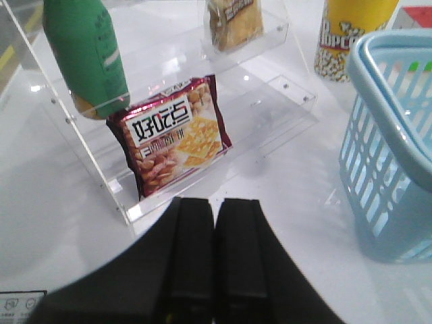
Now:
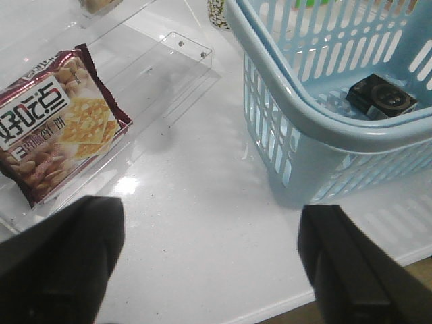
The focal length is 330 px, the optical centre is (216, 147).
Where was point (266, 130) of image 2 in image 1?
[364, 178]
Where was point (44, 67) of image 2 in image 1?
[179, 87]
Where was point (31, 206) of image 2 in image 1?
[139, 199]
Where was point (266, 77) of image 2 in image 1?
[385, 128]
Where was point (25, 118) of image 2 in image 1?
[158, 125]
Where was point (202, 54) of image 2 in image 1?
[305, 98]
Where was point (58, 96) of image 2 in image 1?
[185, 112]
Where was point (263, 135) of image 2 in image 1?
[359, 182]
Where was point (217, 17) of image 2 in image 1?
[323, 68]
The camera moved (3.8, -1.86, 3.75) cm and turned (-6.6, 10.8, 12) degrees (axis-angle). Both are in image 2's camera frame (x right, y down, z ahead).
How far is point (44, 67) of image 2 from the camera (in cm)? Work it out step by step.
In image 1: (179, 87)
Lens distortion: small
Corrected for the turn = (179, 87) rotated by (6.6, -10.8, -12) degrees = (95, 60)
Disparity in x = 95 − 44 = 51 px
Pixels from centre = 95 − 216 = -121 px
Depth = (focal length × move right − pixels from centre × move ahead) / disparity = (330 × 3.8 − (-121) × 3.75) / 51 = (1254 − (-453.75)) / 51 = 1707.75 / 51 = 33.5 cm
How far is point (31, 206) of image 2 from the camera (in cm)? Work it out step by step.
In image 1: (139, 199)
Lens distortion: small
Corrected for the turn = (139, 199) rotated by (6.6, -10.8, -12) degrees = (81, 185)
Disparity in x = 81 − 31 = 50 px
Pixels from centre = 81 − 216 = -135 px
Depth = (focal length × move right − pixels from centre × move ahead) / disparity = (330 × 3.8 − (-135) × 3.75) / 50 = (1254 − (-506.25)) / 50 = 1760.25 / 50 = 35.2 cm
